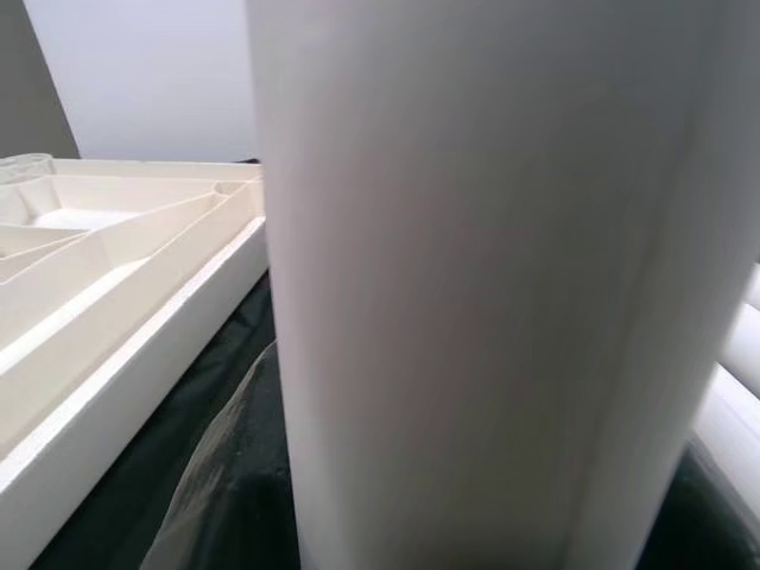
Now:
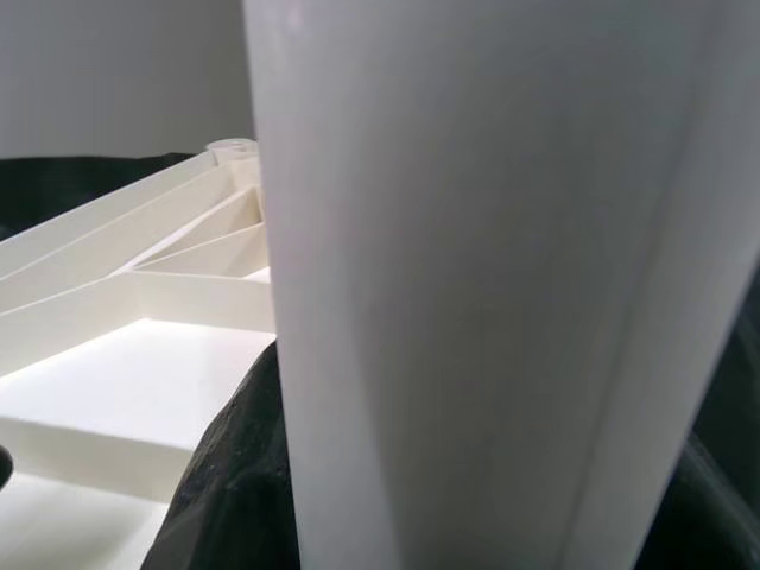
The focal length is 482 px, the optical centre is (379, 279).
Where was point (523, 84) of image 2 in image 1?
out of view
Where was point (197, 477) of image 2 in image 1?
on the gripper
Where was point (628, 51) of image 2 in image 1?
out of view
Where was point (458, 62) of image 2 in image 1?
out of view
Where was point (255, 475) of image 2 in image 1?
on the gripper
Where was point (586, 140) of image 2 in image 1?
out of view
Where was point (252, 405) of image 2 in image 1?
on the gripper
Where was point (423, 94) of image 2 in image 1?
out of view
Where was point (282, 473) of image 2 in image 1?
on the gripper
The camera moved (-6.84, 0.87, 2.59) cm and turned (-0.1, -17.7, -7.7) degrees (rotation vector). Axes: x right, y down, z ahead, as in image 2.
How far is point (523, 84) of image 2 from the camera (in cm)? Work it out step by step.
Same point in image 1: out of view, so can't triangulate
Depth by eye ≈ 4.2 cm
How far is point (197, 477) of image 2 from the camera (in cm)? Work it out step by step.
Same point in image 1: it moves with the camera, so can't triangulate
Depth by eye ≈ 6.2 cm
